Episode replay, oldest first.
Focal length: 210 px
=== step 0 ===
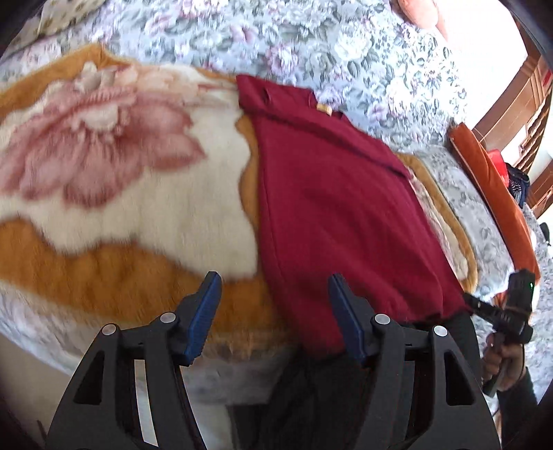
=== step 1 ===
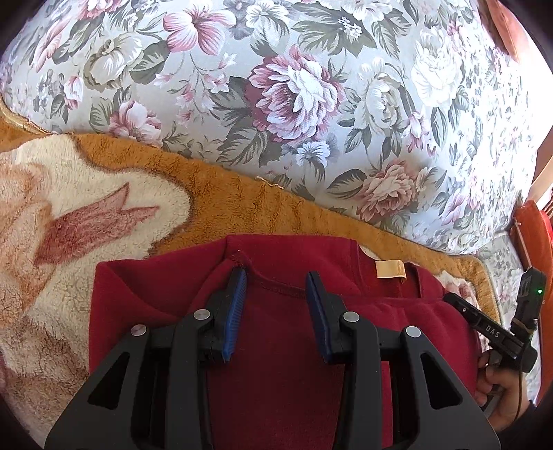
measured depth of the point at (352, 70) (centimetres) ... 14.8
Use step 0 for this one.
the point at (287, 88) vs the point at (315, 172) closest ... point at (315, 172)
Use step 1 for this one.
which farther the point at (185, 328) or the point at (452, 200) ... point at (452, 200)
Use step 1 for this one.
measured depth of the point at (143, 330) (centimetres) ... 6.3
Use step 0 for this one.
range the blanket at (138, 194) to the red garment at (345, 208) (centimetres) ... 20.8
